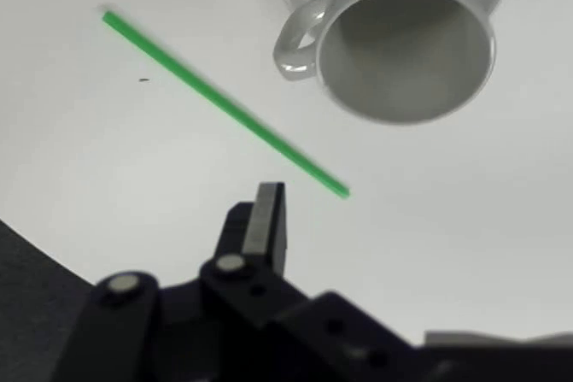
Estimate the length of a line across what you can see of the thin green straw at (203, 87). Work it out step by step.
True size ≈ 25.1 cm
Endpoints: (104, 14), (348, 196)
Size in pixels = √((348 − 104)² + (196 − 14)²) = 304 px
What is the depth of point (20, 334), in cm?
216.6
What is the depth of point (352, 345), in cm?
8.6
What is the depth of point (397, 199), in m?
0.531
